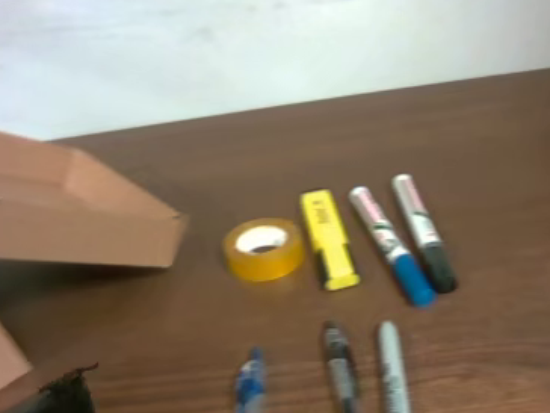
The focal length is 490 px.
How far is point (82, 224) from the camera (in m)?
0.313
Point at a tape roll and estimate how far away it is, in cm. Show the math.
Pixel: (262, 244)
Endpoints: (228, 258), (301, 240)
Apparent span = sqrt((301 - 228)^2 + (258 - 240)^2) = 75 px
Actual span: about 5.5 cm
Depth = focal length * actual span / apparent span = 490 * 5.5 / 75 = 35.9 cm
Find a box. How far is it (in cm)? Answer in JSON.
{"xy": [27, 215], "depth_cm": 28.8}
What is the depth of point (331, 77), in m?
0.595
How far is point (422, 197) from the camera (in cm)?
42.2
